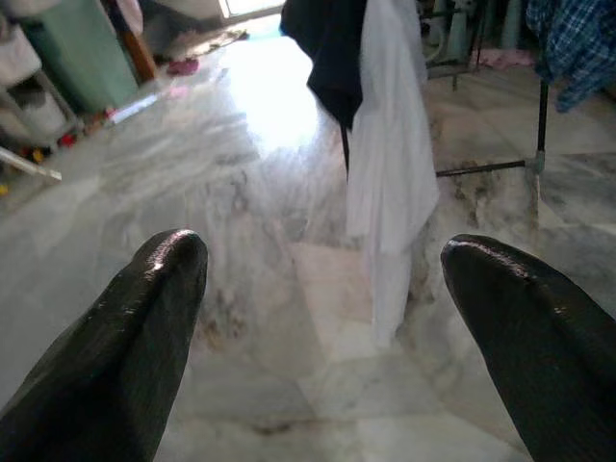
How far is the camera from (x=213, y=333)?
3.209ft

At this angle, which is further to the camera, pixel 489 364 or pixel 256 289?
pixel 256 289

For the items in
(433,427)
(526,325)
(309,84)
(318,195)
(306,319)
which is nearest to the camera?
(526,325)

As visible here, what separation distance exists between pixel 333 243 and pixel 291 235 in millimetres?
139

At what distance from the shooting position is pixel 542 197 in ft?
3.593

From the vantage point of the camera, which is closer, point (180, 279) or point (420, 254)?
point (180, 279)

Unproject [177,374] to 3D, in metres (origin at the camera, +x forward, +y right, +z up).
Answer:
(0.081, -0.028, -0.030)

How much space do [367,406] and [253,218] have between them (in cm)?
67.5

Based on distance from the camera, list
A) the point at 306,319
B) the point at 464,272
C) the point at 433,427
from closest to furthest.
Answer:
the point at 464,272 → the point at 433,427 → the point at 306,319

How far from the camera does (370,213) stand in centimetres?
55.3

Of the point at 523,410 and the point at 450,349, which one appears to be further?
the point at 450,349

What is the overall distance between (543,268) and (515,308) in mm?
10

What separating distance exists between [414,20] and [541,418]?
1.467 ft

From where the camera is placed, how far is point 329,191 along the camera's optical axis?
1.282 m

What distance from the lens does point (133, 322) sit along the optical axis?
6.2 centimetres

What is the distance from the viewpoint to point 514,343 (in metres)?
0.074

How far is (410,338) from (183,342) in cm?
86.1

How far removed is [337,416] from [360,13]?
0.727 meters

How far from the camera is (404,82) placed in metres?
0.437

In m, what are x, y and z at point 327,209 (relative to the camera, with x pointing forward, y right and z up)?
(1.220, 0.052, 0.065)

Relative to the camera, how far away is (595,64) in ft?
1.901

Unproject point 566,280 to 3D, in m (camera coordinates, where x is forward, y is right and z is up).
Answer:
(0.071, 0.047, -0.009)

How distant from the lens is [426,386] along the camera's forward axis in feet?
2.643
